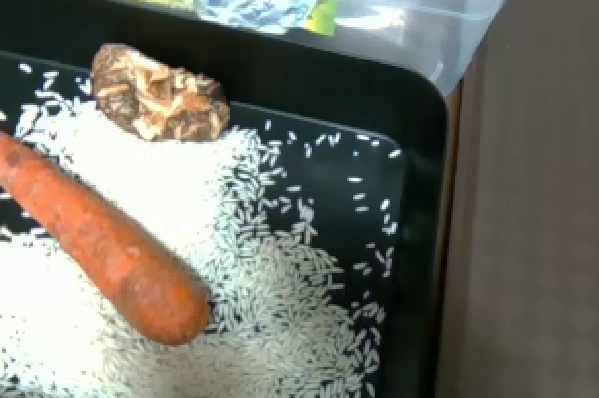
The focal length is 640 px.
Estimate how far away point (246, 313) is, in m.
0.267
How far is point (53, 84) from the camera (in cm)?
29.7
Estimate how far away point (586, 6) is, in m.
0.377
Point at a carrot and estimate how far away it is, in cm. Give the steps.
Pixel: (149, 285)
Endpoints: (68, 250), (112, 206)
Size in the image = √((112 - 68)² + (250 - 206)²) = 62 px
Physical size ≈ 2.4 cm
Distance = focal length × physical size / size in the image = 640 × 2.4 / 62 = 24.8 cm
